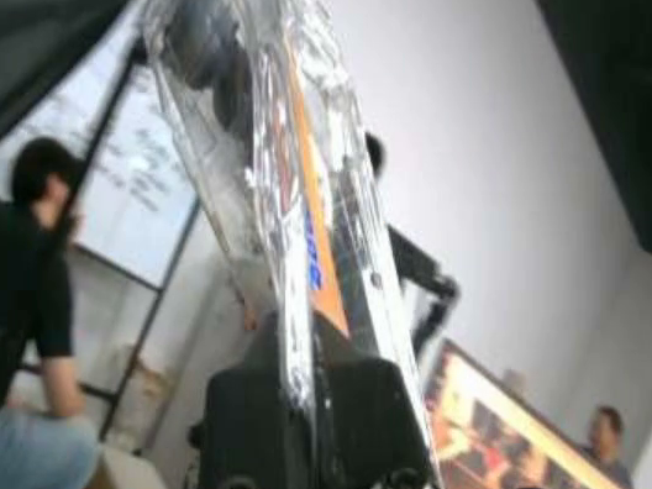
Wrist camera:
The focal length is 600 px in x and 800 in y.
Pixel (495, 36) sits 3.88 m from the camera.
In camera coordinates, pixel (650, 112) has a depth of 5.30 m.
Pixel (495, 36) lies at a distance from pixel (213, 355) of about 2.27 m.
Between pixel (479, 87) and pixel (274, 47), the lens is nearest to pixel (274, 47).
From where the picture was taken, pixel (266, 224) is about 0.14 m away.
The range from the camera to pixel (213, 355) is 2.98 m.
